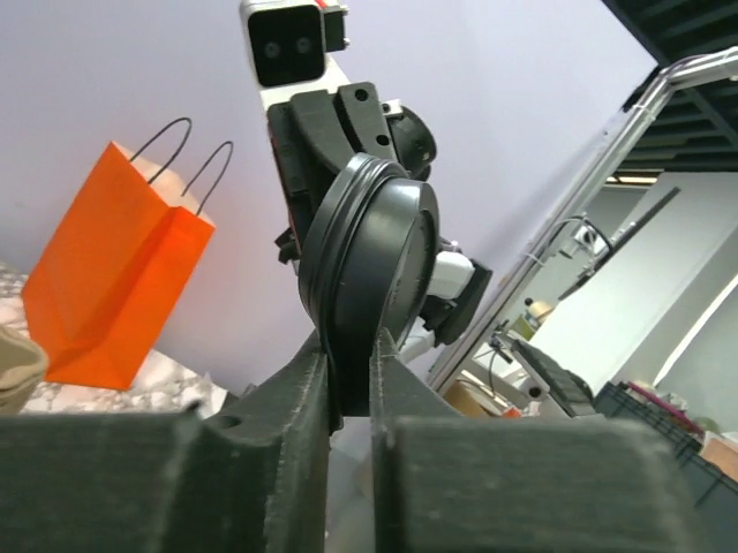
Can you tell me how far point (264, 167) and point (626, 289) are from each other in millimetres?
3898

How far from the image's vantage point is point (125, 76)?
28.14 inches

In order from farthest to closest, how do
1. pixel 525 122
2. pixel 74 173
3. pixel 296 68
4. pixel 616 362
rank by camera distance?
pixel 616 362
pixel 525 122
pixel 74 173
pixel 296 68

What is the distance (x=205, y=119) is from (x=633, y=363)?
12.449 feet

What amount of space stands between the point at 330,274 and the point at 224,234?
2.334 feet

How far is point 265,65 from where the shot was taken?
0.830ft

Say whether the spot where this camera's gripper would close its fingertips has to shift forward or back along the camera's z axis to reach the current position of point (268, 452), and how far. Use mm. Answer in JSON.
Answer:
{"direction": "back", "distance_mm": 97}

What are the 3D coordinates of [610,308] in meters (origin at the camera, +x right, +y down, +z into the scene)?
(2.069, 0.226, 3.892)

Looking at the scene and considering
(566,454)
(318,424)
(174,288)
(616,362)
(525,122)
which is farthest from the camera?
(616,362)

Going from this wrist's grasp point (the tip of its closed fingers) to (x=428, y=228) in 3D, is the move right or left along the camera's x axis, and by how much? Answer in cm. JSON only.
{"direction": "right", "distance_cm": 2.7}

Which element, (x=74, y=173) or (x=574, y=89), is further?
(x=574, y=89)

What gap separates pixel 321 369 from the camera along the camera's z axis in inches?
4.21

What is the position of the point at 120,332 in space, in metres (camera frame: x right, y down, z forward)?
(-0.333, 0.067, 0.594)

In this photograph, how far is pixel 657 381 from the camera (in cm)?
343.0

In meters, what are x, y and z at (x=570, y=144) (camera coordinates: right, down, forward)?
(0.369, -0.256, 0.836)

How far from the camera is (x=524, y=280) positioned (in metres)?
0.837

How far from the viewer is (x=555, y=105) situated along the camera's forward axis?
81.4 cm

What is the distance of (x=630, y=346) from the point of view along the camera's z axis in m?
3.564

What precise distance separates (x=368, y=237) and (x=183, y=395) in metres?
0.677

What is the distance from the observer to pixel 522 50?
781 millimetres

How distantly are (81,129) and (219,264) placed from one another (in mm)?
304

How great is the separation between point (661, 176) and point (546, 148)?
4.214 m

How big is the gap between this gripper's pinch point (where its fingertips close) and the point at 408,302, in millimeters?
38

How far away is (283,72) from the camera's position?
25.8 centimetres

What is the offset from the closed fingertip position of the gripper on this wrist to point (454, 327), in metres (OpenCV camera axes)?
(0.114, 0.040, 0.436)

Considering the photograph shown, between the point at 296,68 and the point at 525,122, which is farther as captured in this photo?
the point at 525,122
